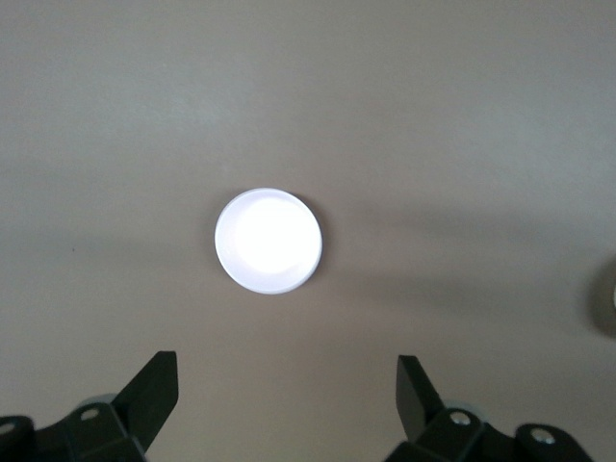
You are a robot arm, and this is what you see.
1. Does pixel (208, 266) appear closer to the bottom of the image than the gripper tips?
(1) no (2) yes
1
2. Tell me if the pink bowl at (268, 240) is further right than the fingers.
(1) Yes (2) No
2
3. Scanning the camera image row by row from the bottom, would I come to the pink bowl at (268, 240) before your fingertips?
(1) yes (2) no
2
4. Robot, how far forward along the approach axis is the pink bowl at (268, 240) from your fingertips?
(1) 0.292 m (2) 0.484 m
1
